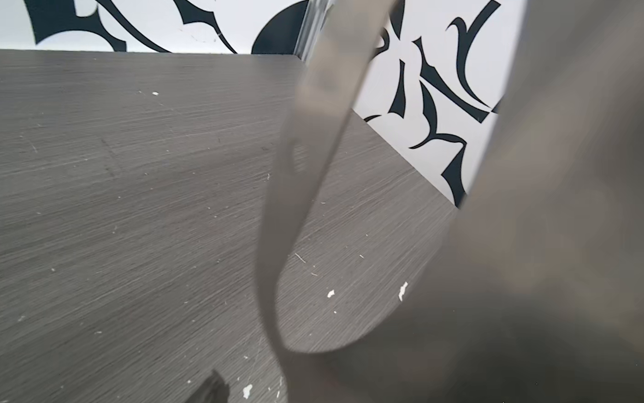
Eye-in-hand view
The estimated depth of point (x=76, y=305) from the camera is 0.269 metres.
Between point (x=227, y=56) and point (x=82, y=71), the object deeper in the scene is point (x=227, y=56).
Seen from the camera, point (x=190, y=283) lies at a depth of 0.317 metres.
Going straight from point (x=76, y=305) to point (x=227, y=56) covers 0.535 metres.
Seen from the camera, point (x=46, y=321) lies at a depth of 0.254 metres.
The distance of point (x=46, y=321) from point (x=388, y=94) is about 0.688 metres.
Comparing point (x=208, y=356) with point (x=388, y=94), the object at greater depth is point (x=388, y=94).
